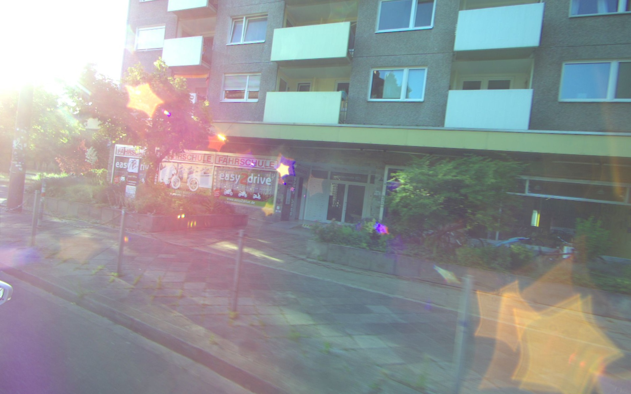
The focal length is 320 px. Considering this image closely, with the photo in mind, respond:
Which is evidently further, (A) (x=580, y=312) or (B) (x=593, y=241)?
(B) (x=593, y=241)

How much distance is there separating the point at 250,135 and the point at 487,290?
10661mm

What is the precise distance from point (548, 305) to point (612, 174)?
746 centimetres

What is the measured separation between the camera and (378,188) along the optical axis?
13.1m

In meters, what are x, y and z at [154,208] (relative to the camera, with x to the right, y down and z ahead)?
(-4.57, 0.07, 9.14)

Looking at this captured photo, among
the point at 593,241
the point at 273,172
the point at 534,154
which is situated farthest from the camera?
the point at 273,172

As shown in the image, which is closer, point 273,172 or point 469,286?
point 469,286

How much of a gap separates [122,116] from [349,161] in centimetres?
858

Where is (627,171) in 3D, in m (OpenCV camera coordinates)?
(9.69, -1.03, 10.13)

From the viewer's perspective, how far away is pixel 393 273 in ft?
22.1

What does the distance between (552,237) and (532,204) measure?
3.73 metres

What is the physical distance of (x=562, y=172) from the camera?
35.3ft

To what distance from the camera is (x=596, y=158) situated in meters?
9.60

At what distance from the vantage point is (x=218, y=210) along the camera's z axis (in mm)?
11171

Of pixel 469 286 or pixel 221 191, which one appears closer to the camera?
pixel 469 286

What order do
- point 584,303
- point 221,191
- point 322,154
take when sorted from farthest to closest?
point 221,191
point 322,154
point 584,303

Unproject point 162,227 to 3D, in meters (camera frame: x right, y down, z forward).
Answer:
(-4.20, 0.55, 8.80)

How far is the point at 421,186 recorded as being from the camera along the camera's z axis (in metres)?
6.61

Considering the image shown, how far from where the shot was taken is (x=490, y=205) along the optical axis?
615 cm

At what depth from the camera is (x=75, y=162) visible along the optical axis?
29750mm

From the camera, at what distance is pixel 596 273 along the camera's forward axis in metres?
5.95

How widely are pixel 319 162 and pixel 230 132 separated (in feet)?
13.4

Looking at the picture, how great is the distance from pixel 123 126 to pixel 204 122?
2980 millimetres
